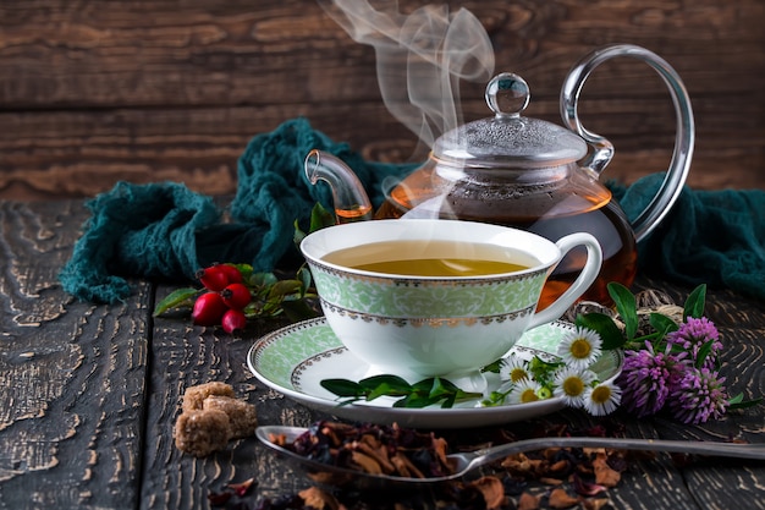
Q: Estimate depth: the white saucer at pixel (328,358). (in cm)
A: around 71.9 centimeters
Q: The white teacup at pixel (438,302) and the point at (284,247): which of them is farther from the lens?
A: the point at (284,247)
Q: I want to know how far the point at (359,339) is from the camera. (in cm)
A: around 67.2 centimeters
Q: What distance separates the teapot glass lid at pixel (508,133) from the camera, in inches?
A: around 31.1 inches
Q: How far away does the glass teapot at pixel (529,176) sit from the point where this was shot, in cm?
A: around 78.6 centimeters
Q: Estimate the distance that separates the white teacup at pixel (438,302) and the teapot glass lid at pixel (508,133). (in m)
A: around 0.166 meters
